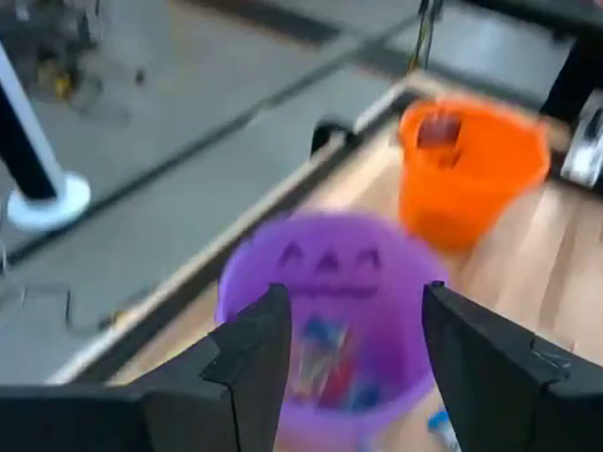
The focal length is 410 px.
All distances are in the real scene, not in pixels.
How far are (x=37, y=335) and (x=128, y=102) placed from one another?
141.7cm

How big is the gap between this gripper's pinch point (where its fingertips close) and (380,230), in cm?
25.1

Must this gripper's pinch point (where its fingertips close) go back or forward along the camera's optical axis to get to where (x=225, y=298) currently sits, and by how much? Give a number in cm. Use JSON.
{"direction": "forward", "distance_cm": 18.9}

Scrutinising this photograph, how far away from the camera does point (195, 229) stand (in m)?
1.65

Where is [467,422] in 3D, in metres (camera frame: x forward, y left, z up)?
(0.079, -0.033, -0.039)

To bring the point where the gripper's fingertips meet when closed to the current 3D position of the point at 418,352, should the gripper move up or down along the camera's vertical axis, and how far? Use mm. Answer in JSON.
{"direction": "down", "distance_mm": 84}

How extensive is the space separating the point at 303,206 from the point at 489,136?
0.833ft

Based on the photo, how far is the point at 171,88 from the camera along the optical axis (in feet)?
7.87

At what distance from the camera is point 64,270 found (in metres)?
1.49

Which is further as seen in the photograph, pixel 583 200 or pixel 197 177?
pixel 197 177

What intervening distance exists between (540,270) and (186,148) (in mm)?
1796

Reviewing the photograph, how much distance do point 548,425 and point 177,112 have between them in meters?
2.37

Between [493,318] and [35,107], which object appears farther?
[35,107]

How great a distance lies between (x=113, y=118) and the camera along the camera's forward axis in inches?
84.97

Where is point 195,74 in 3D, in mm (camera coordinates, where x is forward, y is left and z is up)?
(2518, 646, 924)

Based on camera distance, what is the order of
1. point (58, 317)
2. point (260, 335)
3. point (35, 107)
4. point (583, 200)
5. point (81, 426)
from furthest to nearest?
point (35, 107), point (58, 317), point (583, 200), point (260, 335), point (81, 426)

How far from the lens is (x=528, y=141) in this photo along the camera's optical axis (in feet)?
1.51

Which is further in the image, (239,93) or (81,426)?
(239,93)

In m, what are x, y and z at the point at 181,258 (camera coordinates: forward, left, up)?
(1.542, 0.447, -0.120)

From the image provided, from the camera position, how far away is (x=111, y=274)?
1.48 meters

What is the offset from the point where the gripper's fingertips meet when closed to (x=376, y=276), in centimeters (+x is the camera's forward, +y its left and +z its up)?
(27.5, -5.6, -2.8)

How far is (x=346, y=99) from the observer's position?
2403 millimetres

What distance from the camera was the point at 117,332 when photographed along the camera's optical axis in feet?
1.31

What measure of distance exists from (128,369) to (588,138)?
763 millimetres

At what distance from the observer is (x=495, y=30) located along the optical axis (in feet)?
10.48

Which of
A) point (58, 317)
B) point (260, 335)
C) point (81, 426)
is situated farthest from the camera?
point (58, 317)

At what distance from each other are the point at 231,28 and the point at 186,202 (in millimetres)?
1845
